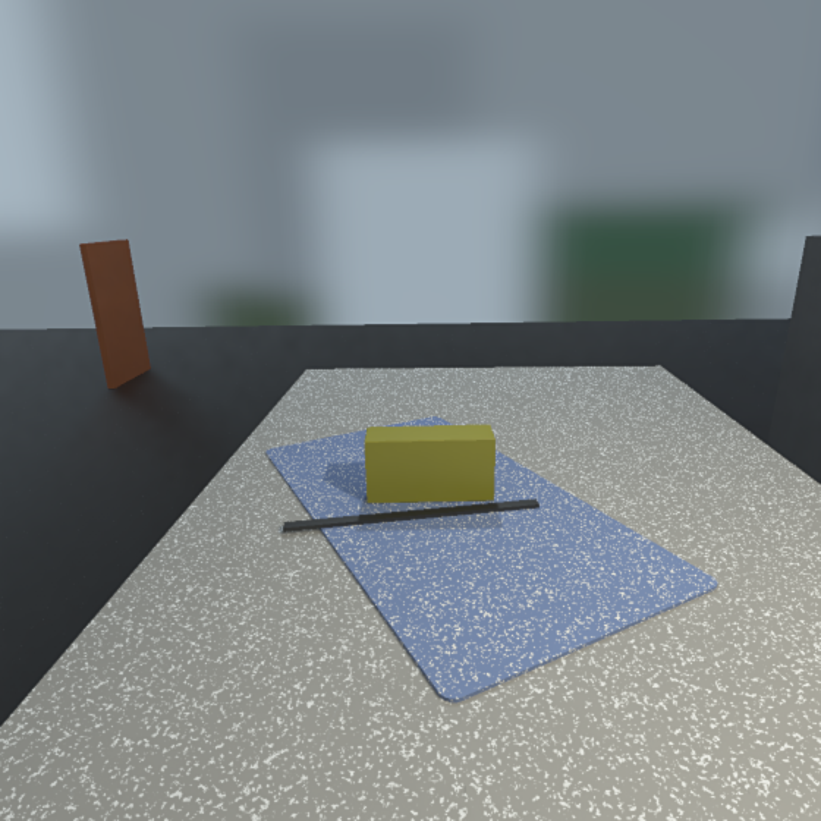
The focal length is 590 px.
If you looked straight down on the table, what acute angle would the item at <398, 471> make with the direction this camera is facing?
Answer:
about 89°
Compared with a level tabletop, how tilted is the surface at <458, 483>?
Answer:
about 90°
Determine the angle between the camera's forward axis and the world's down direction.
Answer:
about 71°
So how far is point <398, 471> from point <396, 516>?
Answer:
about 3.8 centimetres
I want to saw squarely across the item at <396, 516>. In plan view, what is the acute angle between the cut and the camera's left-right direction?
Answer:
about 82°
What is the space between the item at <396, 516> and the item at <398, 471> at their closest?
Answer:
about 0.8 centimetres
